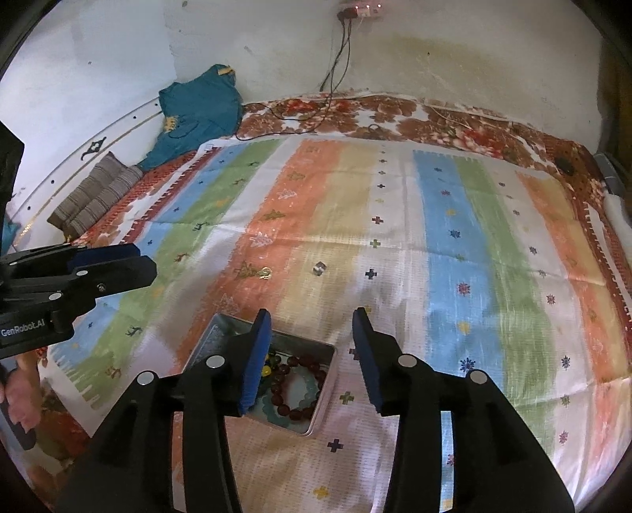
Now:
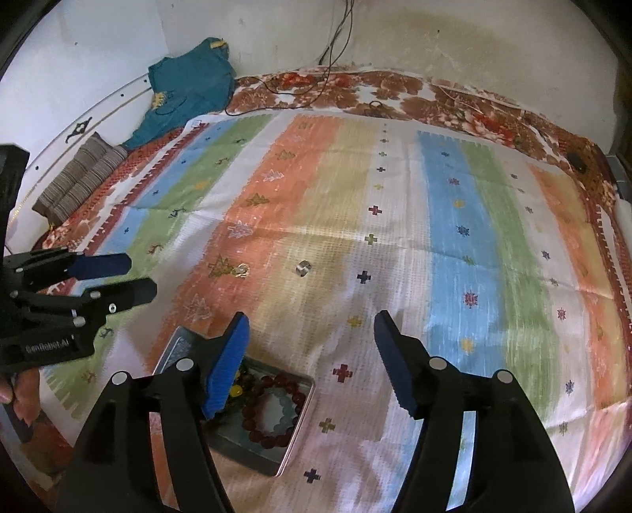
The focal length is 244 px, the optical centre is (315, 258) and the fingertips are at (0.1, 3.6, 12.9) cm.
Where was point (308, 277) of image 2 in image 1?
[324, 276]
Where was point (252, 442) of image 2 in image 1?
[280, 415]
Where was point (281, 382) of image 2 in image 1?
[305, 361]
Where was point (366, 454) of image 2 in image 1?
[383, 421]
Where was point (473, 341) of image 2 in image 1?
[469, 323]
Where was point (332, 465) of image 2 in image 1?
[353, 433]
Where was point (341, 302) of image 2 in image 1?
[353, 295]
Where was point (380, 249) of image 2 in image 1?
[383, 251]
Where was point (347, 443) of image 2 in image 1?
[365, 413]
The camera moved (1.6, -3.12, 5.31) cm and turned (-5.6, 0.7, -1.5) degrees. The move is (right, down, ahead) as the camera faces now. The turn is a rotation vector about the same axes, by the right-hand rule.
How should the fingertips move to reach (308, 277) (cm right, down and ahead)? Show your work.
In image 1: (324, 276)
Lens distortion: small
Without the rotation = (324, 276) rotated by (5.6, -0.7, 1.5) degrees = (321, 252)
Disparity in y = 252 - 277 = -25 px
Pixels from centre = 252 - 258 = -6 px
Depth = (focal length * move down - pixels from centre * move ahead) / disparity = (244 * (-3.12) - (-6) * 5.31) / (-25) = (-761.28 - (-31.86)) / (-25) = -729.42 / (-25) = 29.2 cm
Right of the camera = (x - centre x) * depth / focal length = (308 - 315) * 29.2 / 244 = -0.8 cm
Down from the camera = (y - centre y) * depth / focal length = (277 - 258) * 29.2 / 244 = 2.3 cm
Offset = (right, down, depth) - fingertips = (-0.8, 2.3, 29.2) - (0.1, 3.6, 12.9) = (-0.9, -1.3, 16.3) cm
Would the fingertips close on that exact spot? no
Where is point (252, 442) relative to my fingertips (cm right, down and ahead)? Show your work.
In image 1: (280, 415)
Lens distortion: too large to triangulate
Depth by eye ≈ 18.5 cm
Right of the camera ≈ -6.3 cm
Down from the camera ≈ 18.3 cm
Offset = (right, down, depth) - fingertips = (-6.3, 18.3, 18.5) - (0.1, 3.6, 12.9) = (-6.4, 14.7, 5.6) cm
Would the fingertips close on that exact spot? no
